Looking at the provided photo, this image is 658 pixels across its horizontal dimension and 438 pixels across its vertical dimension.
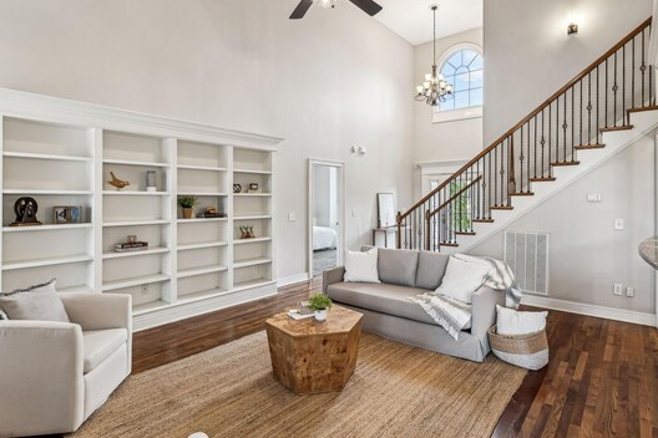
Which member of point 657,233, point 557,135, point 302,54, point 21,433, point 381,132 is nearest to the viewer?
point 21,433

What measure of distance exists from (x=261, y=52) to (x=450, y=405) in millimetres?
5324

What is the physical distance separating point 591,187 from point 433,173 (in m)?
4.87

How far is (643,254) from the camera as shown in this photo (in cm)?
194

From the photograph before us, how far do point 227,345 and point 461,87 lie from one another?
25.1ft

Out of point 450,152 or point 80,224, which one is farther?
point 450,152

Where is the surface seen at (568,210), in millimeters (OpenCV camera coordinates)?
(2950, -102, 4378)

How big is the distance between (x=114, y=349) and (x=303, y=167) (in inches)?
165

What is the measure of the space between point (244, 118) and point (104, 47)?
1.90 meters

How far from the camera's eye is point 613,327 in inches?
154

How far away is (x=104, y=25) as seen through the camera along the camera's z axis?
415 centimetres

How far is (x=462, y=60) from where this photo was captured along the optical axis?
335 inches

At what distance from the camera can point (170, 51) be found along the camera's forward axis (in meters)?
4.71

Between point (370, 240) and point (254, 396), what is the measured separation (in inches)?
221

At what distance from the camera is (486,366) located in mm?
3150

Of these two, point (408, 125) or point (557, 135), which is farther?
point (408, 125)

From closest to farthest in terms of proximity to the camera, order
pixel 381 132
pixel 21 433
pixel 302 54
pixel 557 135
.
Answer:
pixel 21 433 < pixel 557 135 < pixel 302 54 < pixel 381 132

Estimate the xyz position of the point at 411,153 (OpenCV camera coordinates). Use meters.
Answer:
(2.12, -1.67, 9.23)

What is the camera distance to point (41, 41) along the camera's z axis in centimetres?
378

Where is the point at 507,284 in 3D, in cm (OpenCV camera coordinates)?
(174, 63, 352)

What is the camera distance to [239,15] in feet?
17.7

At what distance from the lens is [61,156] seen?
3.82 meters

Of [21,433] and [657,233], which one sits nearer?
[21,433]
